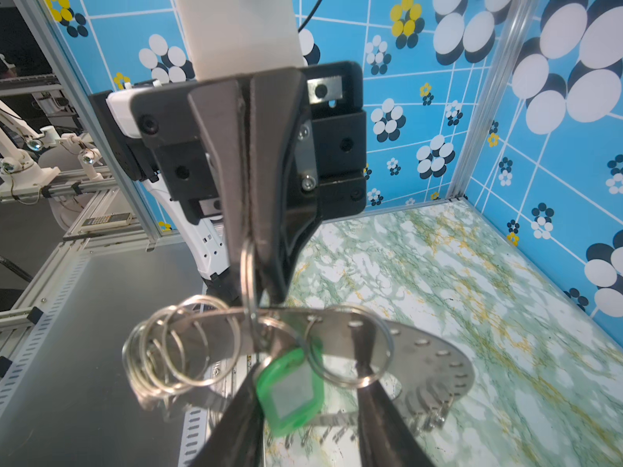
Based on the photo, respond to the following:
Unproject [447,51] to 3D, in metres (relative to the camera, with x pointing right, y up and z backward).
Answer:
(0.338, 0.424, -0.655)

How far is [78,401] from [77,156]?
0.923 meters

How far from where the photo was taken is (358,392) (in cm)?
8.0

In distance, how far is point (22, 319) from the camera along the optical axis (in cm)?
56.6

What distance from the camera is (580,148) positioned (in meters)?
0.580

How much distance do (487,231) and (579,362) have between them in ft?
1.192

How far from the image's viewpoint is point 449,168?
893mm

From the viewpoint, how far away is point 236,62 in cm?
11.9

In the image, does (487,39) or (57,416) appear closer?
(57,416)

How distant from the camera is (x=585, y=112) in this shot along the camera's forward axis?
558 millimetres

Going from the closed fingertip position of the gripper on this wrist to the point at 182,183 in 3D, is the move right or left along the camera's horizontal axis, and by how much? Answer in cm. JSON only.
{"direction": "left", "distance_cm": 6.1}

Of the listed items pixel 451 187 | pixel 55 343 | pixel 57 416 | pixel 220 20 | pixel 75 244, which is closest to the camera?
pixel 220 20

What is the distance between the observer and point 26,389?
19.18 inches

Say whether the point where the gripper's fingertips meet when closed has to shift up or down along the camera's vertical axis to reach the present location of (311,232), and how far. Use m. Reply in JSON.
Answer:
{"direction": "up", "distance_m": 0.050}

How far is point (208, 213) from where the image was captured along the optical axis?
14.5cm

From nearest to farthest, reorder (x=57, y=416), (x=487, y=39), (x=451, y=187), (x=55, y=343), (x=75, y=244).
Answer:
(x=57, y=416), (x=55, y=343), (x=487, y=39), (x=75, y=244), (x=451, y=187)

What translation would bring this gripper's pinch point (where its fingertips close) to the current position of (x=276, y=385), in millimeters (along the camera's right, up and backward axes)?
(-8, 7, 18)

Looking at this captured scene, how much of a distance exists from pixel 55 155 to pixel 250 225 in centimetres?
140.7

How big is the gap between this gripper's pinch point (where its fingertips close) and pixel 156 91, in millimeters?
118

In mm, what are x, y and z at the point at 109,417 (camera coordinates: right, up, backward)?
(-357, -303, -457)

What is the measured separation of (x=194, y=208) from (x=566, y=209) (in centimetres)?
83.1

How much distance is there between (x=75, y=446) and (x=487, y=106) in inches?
45.70

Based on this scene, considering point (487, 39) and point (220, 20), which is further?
point (487, 39)

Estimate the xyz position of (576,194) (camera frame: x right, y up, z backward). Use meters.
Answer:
(0.600, 0.083, -0.608)

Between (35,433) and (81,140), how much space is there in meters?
0.895

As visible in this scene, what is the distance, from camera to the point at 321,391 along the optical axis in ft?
0.277

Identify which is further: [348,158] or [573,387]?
[573,387]
